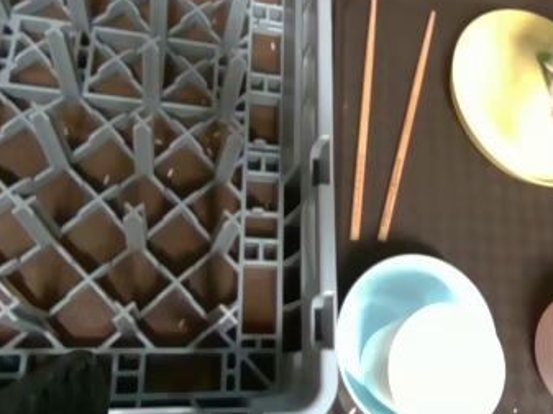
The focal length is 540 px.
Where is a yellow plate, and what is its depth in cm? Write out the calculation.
Position in the image: (499, 94)
Edge pixels: (494, 11), (537, 183)
Apparent size = √((537 − 494)² + (183 − 11)²) = 177 px
True size ≈ 17.2 cm
Depth = focal length × true size / apparent size = 540 × 17.2 / 177 = 52.5 cm
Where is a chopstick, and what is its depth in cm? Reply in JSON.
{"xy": [424, 55], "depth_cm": 49.6}
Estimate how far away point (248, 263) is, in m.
0.37
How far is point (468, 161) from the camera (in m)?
0.48
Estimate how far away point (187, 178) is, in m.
0.39
